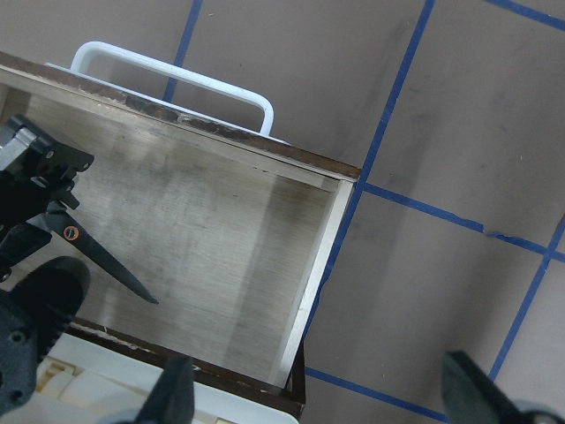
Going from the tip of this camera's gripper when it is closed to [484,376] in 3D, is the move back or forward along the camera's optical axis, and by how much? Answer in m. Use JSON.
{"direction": "back", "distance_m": 0.035}

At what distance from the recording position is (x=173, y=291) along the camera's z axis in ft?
1.22

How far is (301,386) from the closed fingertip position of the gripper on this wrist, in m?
0.17

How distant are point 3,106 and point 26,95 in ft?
0.07

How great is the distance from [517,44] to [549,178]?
0.16 meters

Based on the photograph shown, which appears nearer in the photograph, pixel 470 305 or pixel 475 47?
pixel 475 47

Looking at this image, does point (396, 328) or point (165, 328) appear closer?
point (165, 328)

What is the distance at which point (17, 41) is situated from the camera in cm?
46.7

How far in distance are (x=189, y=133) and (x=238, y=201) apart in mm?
84

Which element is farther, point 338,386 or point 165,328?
point 338,386

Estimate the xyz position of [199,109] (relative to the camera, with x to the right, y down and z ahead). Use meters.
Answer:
(-0.102, -0.115, 0.472)

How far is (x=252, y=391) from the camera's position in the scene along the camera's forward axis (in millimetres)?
292

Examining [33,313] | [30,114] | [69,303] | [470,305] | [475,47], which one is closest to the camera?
[33,313]

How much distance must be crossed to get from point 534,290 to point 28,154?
527 millimetres

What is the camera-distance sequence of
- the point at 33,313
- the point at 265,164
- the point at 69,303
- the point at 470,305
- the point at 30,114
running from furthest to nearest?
the point at 470,305, the point at 30,114, the point at 265,164, the point at 69,303, the point at 33,313

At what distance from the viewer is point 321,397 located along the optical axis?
0.51 metres

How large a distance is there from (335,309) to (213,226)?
0.21m

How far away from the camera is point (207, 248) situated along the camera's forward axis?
370 millimetres

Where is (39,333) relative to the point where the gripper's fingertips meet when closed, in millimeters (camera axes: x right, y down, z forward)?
(-156, 12, 77)

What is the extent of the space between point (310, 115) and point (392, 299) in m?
0.24

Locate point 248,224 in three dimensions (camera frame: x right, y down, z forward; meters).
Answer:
(-0.036, 0.014, 0.369)

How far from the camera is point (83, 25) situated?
1.519 feet

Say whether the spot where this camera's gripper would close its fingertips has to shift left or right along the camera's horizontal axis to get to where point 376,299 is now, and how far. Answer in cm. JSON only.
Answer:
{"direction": "right", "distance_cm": 9.6}

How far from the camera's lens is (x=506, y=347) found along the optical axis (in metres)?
0.49

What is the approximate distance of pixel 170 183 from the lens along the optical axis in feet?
1.21

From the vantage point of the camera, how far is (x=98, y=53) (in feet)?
1.10

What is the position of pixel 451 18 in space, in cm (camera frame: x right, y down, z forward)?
(18.1, -21.0, 45.0)
